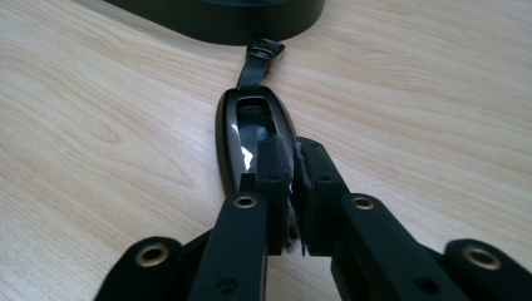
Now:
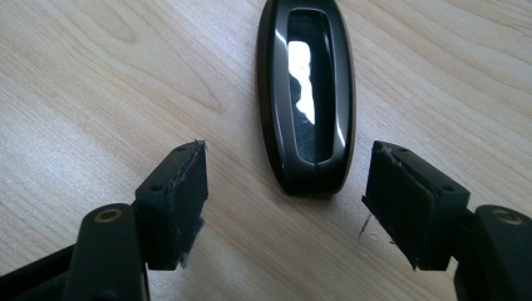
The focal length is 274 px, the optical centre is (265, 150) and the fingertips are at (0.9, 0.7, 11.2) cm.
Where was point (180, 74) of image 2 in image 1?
[155, 161]
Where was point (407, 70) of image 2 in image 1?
[345, 132]
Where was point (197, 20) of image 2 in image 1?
[169, 120]
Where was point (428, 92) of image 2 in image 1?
[368, 144]
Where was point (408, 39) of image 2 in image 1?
[340, 110]
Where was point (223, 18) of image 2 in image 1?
[190, 116]
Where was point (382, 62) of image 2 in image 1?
[323, 128]
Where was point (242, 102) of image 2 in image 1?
[208, 174]
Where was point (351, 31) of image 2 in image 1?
[292, 111]
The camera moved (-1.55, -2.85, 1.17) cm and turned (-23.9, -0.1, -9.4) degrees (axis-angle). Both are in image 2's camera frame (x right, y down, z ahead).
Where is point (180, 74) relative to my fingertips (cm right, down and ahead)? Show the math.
In image 1: (155, 161)
Lens distortion: small
With the camera's turn undone = (155, 161) rotated by (23.9, 0.1, 9.4) degrees = (155, 21)
Disparity in y = 21 − 74 = -53 px
Pixels from centre = 21 − 150 = -129 px
Depth = (focal length × move down − pixels from centre × move ahead) / disparity = (274 × (-2.85) − (-129) × 1.17) / (-53) = (-780.9 − (-150.93)) / (-53) = -629.97 / (-53) = 11.9 cm
Right of the camera = (x − centre x) × depth / focal length = (180 − 265) × 11.9 / 274 = -3.7 cm
Down from the camera = (y − centre y) × depth / focal length = (74 − 150) × 11.9 / 274 = -3.3 cm
From the fingertips = (right, down, depth) − fingertips = (-3.7, -3.3, 11.9) − (0.9, 0.7, 11.2) = (-4.6, -4.0, 0.7) cm
Between the fingers? no
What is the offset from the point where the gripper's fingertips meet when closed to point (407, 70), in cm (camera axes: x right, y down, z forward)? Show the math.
In image 1: (345, 132)
Lens distortion: small
With the camera's turn undone = (345, 132) rotated by (23.9, 0.1, 9.4) degrees = (367, 23)
Disparity in y = 23 − 70 = -47 px
Pixels from centre = 23 − 150 = -127 px
Depth = (focal length × move down − pixels from centre × move ahead) / disparity = (274 × (-2.85) − (-127) × 1.17) / (-47) = (-780.9 − (-148.59)) / (-47) = -632.31 / (-47) = 13.5 cm
Right of the camera = (x − centre x) × depth / focal length = (407 − 265) × 13.5 / 274 = 7.0 cm
Down from the camera = (y − centre y) × depth / focal length = (70 − 150) × 13.5 / 274 = -3.9 cm
From the fingertips = (right, down, depth) − fingertips = (7.0, -3.9, 13.5) − (0.9, 0.7, 11.2) = (6.1, -4.6, 2.3) cm
Between the fingers? no
